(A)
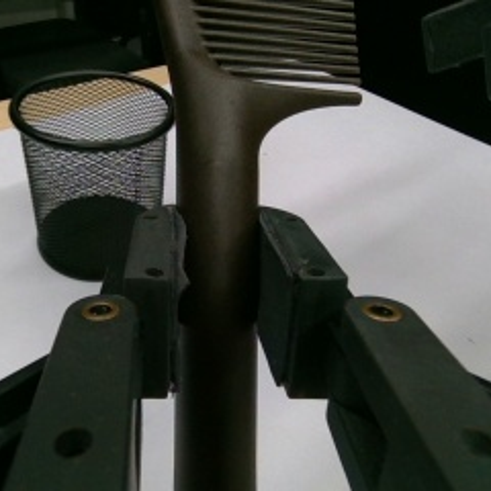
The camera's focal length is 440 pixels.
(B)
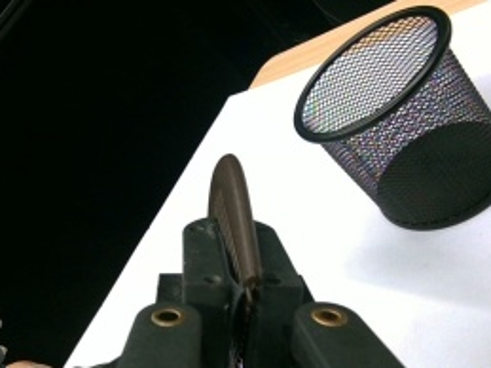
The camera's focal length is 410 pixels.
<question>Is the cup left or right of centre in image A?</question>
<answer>left</answer>
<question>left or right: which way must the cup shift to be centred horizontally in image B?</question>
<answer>left</answer>
